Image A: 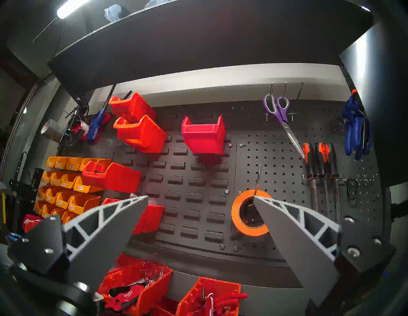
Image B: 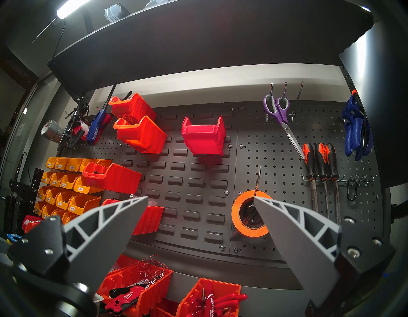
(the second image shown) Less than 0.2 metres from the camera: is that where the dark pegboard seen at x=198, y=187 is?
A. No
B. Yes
A

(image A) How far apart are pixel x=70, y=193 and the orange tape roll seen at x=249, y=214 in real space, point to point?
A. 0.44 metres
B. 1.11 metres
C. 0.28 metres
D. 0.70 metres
D

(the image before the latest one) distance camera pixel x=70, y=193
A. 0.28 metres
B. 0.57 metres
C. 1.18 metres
B

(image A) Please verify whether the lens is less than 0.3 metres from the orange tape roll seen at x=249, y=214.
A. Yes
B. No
B

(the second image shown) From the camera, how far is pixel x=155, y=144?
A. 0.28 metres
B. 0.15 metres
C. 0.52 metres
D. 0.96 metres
C

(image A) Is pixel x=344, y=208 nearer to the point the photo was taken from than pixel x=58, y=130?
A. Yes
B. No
A

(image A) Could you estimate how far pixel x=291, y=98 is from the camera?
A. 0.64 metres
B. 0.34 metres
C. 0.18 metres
A

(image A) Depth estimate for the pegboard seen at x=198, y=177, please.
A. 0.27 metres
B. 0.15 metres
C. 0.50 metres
C

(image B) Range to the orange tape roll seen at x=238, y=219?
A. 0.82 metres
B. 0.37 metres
B

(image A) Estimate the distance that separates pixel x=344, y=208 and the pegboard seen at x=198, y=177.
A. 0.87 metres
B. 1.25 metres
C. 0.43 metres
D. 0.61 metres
C

